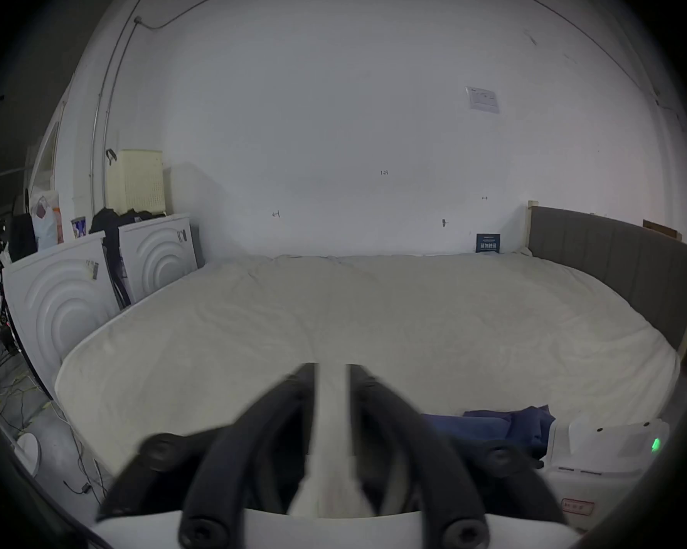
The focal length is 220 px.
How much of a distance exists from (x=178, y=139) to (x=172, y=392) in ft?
5.70

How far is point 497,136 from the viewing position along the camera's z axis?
950mm

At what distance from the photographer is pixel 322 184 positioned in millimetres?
1167

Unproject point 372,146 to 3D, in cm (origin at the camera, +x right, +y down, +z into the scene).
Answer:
(16.4, -70.5, 107.1)

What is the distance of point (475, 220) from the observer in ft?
3.73

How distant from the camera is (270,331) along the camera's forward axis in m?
0.51

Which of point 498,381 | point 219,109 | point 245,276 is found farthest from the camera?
point 219,109

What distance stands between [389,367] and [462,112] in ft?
4.58

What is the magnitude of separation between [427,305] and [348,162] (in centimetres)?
89.8

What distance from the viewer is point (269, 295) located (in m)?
0.71

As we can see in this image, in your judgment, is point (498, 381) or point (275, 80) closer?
point (498, 381)

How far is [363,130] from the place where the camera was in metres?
1.04

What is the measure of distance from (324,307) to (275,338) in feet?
0.62

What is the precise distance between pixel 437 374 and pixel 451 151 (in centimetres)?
119.7

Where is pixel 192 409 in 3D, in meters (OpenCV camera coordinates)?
(-0.253, 0.234, 0.268)

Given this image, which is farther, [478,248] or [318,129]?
[478,248]

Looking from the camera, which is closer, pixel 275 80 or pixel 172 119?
pixel 275 80

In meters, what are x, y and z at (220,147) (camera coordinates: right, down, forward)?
(-0.798, -0.831, 1.129)

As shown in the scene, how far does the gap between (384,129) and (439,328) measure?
1.08 meters

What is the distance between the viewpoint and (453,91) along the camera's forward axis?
894 millimetres

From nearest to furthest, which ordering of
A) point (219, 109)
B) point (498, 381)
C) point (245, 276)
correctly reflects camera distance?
point (498, 381) → point (245, 276) → point (219, 109)

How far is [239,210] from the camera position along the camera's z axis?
125.9cm

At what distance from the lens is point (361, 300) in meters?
0.66
